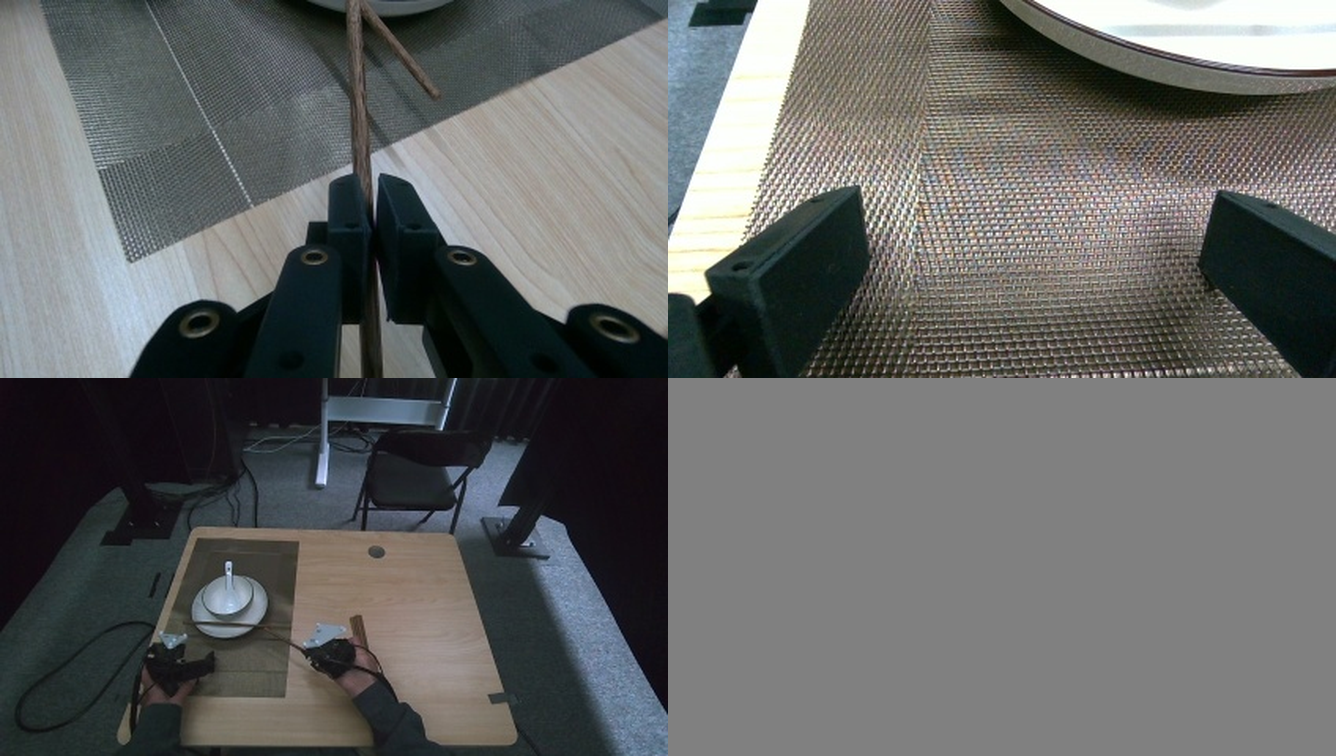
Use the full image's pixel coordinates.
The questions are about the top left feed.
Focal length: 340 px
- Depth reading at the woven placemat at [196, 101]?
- 185 mm.
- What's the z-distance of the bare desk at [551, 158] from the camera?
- 194 mm.
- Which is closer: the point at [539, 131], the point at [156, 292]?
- The point at [156, 292].
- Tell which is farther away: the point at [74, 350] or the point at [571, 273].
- The point at [571, 273].
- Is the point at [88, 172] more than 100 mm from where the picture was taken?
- Yes.
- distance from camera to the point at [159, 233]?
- 150 mm.
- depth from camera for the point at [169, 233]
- 150 mm.
